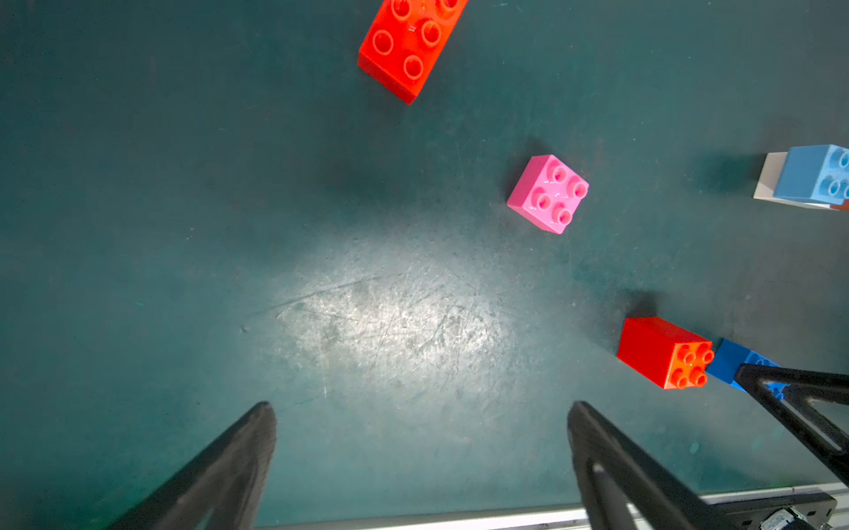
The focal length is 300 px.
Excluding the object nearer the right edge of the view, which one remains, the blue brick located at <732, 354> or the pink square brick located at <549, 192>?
the pink square brick

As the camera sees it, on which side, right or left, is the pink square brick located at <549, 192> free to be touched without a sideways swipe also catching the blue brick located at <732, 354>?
left

